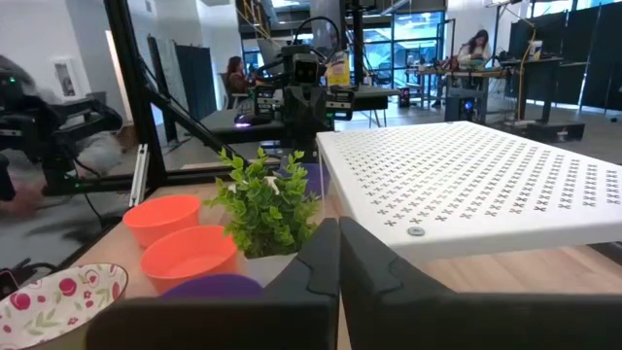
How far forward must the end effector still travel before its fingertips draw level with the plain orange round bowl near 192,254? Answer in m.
0.280 m.
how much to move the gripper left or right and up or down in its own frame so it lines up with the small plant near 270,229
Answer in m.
Left: 0.047 m; down: 0.103 m.
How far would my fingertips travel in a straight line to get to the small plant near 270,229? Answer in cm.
21.3 cm.
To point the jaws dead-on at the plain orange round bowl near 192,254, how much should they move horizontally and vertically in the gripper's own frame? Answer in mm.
Left: 171 mm; down: 199 mm.
